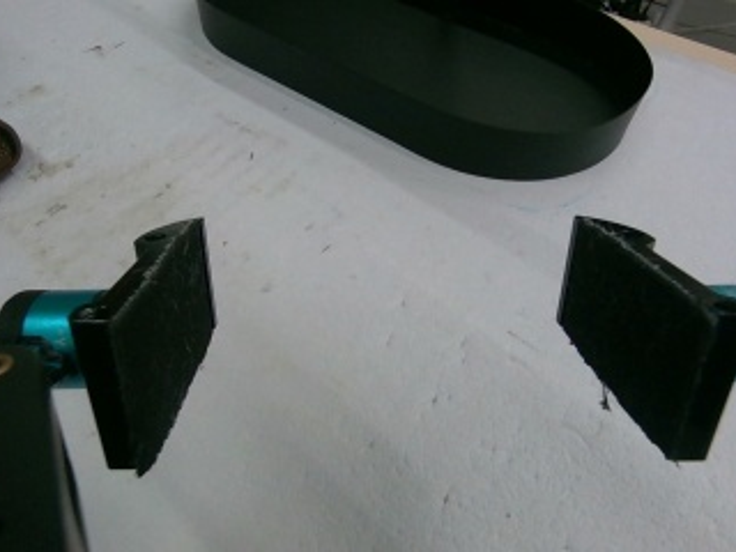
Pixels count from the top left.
How far away does the tray at pixel column 435, row 70 sit from the point where this was shot, in cm? A rough figure will do.
31 centimeters
Figure out whether pixel column 695, row 157 or pixel column 118, row 267 is nearer the camera.
Pixel column 118, row 267
Give the 3D distance separating pixel column 555, row 440 and the tray at pixel column 435, row 70. Measure in cm. A rough figure will do.
23 centimeters
